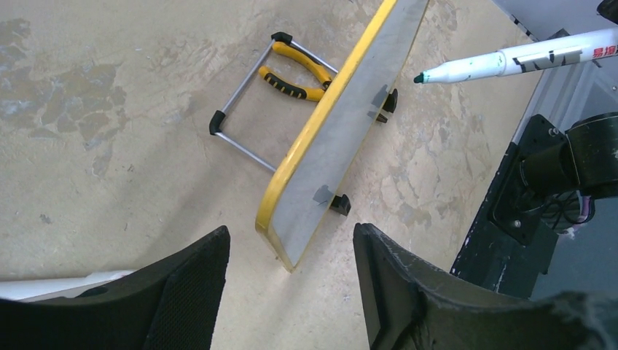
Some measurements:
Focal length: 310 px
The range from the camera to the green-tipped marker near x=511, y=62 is 11.1 cm.
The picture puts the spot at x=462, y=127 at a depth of 43.3 cm.
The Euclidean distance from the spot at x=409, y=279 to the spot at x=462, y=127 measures 40.5 cm.
